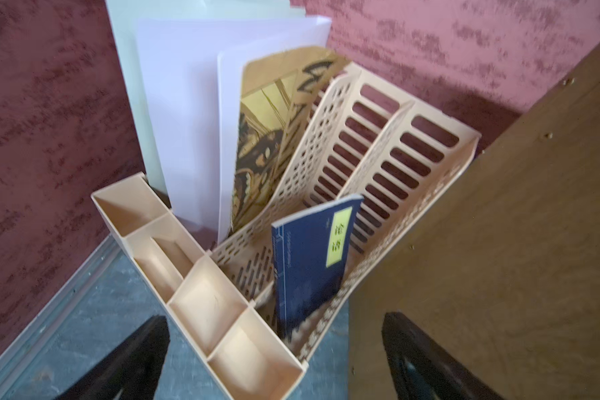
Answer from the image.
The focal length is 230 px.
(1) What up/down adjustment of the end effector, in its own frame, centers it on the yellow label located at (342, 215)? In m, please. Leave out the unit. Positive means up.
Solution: -0.068
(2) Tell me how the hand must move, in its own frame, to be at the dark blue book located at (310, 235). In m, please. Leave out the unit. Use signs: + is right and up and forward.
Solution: 0.043, -0.080, 0.169
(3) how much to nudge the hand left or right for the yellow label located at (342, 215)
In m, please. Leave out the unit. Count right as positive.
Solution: 0.087
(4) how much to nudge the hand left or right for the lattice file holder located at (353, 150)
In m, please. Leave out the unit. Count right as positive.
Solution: 0.127
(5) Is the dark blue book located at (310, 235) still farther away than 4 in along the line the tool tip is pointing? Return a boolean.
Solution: True
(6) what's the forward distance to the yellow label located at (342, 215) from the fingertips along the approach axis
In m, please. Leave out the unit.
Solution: 0.193
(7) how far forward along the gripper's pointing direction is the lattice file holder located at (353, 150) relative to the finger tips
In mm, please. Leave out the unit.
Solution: 302
